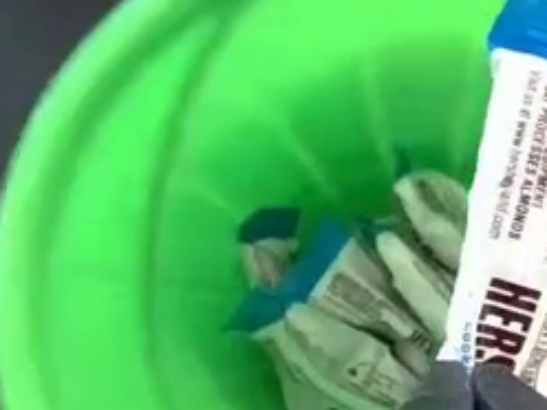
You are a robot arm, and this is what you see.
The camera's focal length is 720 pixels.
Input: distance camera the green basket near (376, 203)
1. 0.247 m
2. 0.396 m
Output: 1
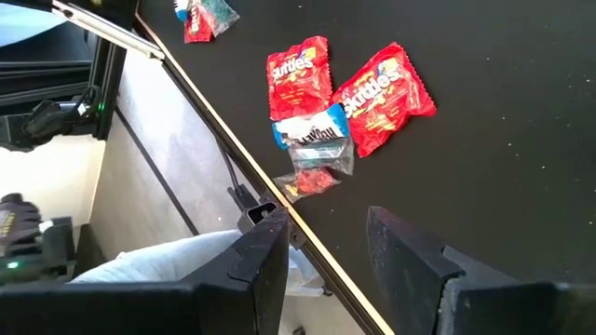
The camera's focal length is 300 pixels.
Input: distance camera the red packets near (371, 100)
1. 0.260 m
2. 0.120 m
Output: 1
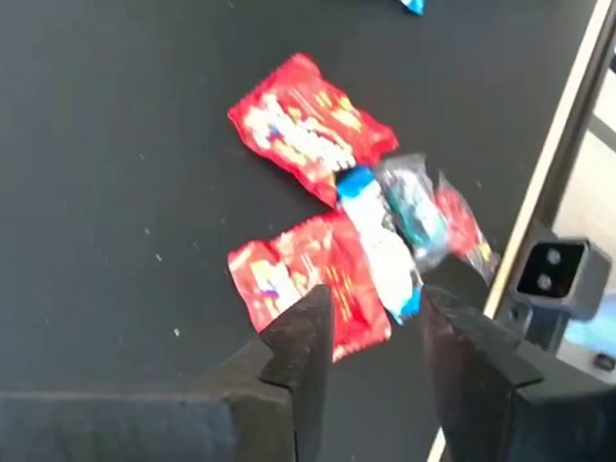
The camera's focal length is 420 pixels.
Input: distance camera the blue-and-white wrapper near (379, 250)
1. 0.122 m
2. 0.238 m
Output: 2
